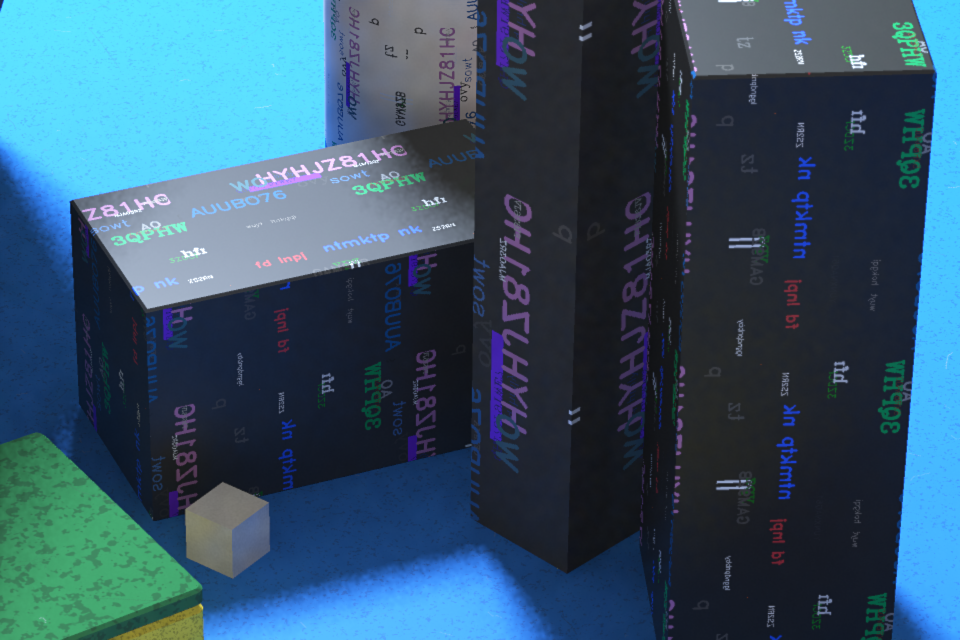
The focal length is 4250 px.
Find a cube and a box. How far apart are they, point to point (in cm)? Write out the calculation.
Cube: at (227, 530), depth ≈ 123.1 cm
Box: at (280, 317), depth ≈ 124.3 cm
Difference across the image ≈ 6.4 cm
Depth difference = 124.3 − 123.1 = 1.2 cm
Distance = √(difference across the image² + depth difference²) = √(6.4² + 1.2²) = 6.5 cm
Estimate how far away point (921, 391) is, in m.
1.327
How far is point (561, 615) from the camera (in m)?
1.226
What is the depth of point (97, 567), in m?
1.188
